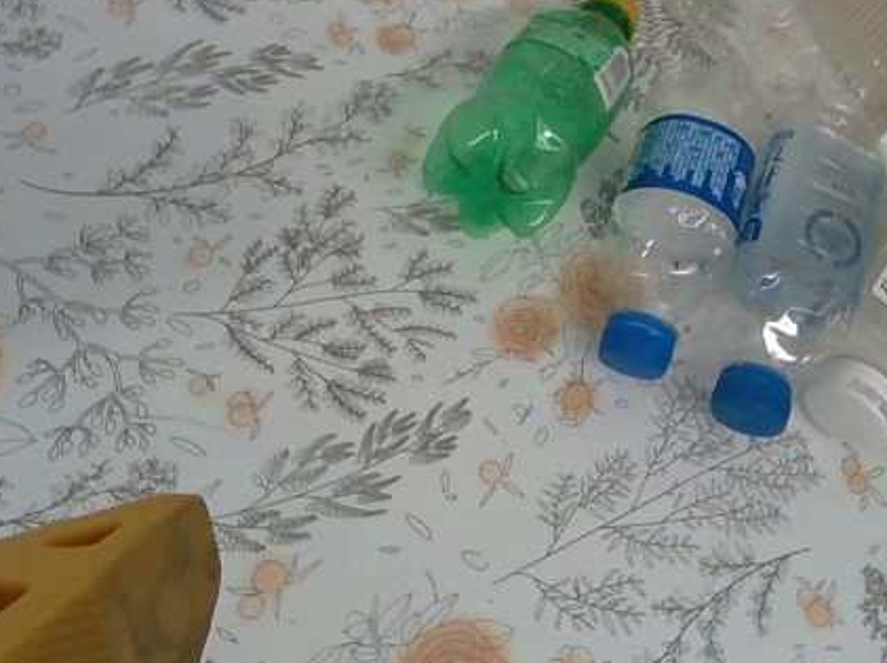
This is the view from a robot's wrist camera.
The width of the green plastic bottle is 56 millimetres.
